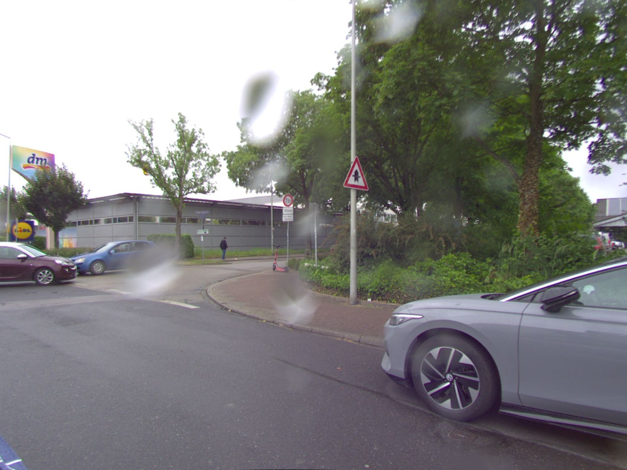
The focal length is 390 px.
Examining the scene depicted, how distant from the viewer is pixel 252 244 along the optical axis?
134 ft

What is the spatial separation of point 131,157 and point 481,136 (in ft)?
68.2

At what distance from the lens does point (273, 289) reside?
1184cm

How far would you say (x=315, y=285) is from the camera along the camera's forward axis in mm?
10625

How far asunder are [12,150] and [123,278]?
20.7m

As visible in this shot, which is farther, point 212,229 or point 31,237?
point 212,229

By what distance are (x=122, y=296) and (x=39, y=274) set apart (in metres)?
4.23

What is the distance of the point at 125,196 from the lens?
2954 cm

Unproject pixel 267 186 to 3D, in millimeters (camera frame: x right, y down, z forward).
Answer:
(-2444, -2496, 20466)

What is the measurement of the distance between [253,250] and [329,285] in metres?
26.2

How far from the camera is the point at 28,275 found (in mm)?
12378

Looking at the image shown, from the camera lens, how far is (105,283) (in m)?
13.8

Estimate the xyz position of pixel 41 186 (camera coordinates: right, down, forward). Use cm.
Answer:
(-1833, -317, 2538)

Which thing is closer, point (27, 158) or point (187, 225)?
point (27, 158)

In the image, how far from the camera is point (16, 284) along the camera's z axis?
12.3m

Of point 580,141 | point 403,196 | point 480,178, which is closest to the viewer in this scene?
point 580,141

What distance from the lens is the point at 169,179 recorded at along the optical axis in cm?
2522

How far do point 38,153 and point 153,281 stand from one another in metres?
22.3

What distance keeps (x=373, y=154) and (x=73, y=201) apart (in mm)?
23053

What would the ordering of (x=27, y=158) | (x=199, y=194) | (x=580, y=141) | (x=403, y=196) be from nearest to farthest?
(x=580, y=141)
(x=403, y=196)
(x=199, y=194)
(x=27, y=158)

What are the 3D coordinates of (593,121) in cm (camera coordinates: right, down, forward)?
(596, -236, 868)

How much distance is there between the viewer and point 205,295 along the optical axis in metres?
11.5
